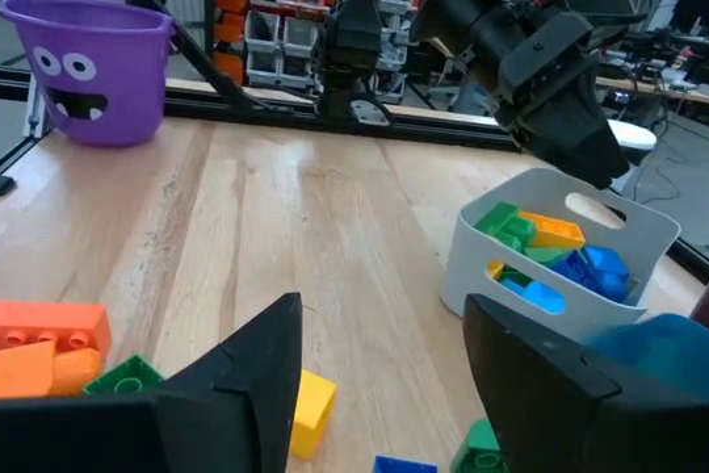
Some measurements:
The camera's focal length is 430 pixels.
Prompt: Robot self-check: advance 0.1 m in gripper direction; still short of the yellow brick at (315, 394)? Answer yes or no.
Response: No.

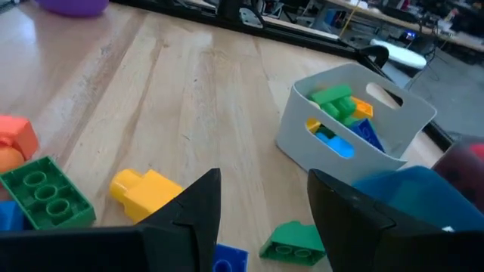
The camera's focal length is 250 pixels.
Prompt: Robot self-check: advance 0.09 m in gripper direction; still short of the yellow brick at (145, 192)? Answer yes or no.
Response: No.

